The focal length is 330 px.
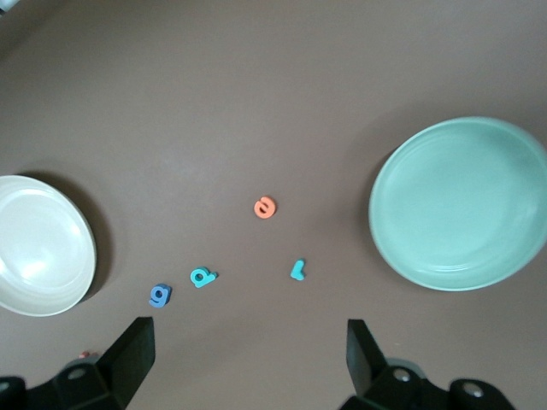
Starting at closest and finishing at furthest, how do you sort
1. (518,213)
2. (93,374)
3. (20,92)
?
(93,374) < (518,213) < (20,92)

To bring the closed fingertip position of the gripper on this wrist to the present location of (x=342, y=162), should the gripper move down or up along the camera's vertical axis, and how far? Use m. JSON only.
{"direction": "up", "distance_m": 0.112}

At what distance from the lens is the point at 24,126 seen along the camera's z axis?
43.5cm

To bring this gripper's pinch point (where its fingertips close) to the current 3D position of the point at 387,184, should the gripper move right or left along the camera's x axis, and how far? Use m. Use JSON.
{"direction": "right", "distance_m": 0.142}

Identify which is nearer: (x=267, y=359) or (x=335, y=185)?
(x=335, y=185)

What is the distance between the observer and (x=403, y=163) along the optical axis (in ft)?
1.255

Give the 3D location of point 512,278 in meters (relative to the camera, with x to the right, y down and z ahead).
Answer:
(0.291, 0.088, 0.403)

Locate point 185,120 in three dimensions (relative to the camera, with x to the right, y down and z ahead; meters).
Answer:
(-0.111, -0.107, 0.409)

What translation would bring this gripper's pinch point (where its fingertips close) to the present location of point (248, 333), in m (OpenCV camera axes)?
(-0.027, 0.118, 0.296)

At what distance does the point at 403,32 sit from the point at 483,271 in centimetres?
29.2

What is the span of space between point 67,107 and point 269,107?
0.861ft

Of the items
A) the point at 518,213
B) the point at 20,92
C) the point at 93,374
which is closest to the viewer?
the point at 93,374

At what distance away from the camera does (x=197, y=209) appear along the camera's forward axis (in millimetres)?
431

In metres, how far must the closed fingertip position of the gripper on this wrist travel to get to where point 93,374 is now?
0.075

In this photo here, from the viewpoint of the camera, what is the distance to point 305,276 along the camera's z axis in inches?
17.07

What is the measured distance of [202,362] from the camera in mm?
478

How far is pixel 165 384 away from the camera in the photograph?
0.494 meters

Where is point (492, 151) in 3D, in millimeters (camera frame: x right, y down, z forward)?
(245, -62, 370)

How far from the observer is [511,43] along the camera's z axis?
0.352m

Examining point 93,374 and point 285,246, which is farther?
point 285,246

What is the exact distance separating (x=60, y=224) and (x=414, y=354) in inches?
20.02

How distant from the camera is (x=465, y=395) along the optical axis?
93mm

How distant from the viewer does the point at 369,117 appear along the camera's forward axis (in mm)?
384

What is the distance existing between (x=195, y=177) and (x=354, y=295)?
257 mm

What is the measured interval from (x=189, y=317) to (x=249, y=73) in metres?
0.336

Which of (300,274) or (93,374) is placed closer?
(93,374)

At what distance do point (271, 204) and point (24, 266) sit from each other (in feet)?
1.201
